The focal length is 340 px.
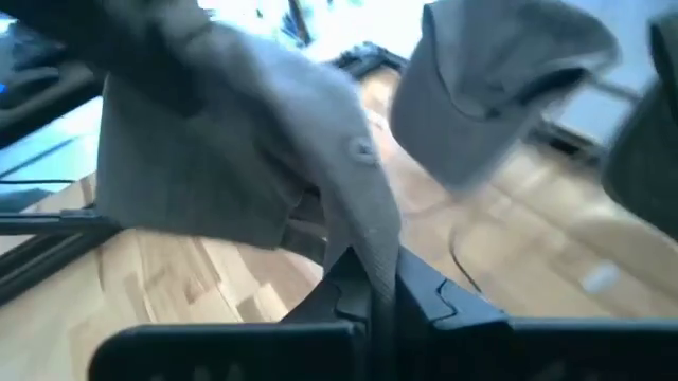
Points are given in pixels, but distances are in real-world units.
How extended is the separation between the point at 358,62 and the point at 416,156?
0.877 ft

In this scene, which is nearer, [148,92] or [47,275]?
[148,92]

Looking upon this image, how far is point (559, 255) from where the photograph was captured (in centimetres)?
33.6

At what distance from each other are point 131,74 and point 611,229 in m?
0.41

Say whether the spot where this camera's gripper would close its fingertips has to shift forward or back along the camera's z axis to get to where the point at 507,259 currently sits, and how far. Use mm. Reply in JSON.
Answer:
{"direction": "forward", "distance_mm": 236}

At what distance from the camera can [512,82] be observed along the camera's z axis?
1.232ft

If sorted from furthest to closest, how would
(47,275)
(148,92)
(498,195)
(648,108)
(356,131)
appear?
(47,275), (498,195), (648,108), (148,92), (356,131)

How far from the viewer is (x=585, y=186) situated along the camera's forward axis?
14.79 inches

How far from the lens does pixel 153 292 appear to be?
41.3cm

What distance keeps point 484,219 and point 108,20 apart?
364 mm

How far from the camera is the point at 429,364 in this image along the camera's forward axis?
6.0 centimetres

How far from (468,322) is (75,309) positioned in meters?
0.52

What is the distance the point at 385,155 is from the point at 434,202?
0.347ft

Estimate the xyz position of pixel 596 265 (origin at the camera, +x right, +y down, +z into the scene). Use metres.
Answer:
(0.237, 0.070, 0.322)

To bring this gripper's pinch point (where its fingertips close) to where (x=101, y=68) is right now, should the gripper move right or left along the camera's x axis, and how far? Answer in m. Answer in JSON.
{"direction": "left", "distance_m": 0.107}

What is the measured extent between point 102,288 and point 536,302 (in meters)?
0.50

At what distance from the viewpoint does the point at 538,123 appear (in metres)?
0.31

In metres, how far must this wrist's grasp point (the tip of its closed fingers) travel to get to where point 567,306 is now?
0.28

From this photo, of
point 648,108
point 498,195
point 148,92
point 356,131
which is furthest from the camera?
point 498,195

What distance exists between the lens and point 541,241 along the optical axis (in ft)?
1.14

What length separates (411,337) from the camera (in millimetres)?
70

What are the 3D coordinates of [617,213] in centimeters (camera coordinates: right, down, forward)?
(27.7, 2.2, 34.8)

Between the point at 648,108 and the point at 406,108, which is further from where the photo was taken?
the point at 406,108

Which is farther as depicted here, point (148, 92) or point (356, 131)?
point (148, 92)

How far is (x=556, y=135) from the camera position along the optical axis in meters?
0.41

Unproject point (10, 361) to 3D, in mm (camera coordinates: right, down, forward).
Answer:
(-388, 196, 395)

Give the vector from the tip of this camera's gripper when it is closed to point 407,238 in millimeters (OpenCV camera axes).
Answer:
(59, 34, 278)
